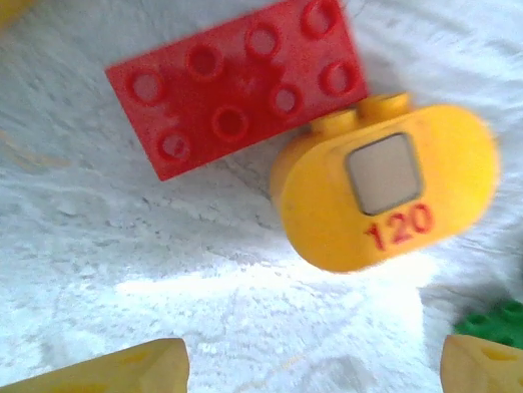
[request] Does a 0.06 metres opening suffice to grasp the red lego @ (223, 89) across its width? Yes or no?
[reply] yes
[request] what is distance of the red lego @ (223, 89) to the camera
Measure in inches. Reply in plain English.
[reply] The depth of the red lego @ (223, 89) is 4.0 inches.
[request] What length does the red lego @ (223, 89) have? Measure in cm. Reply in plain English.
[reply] Based on the photo, the length of the red lego @ (223, 89) is estimated at 6.2 centimetres.
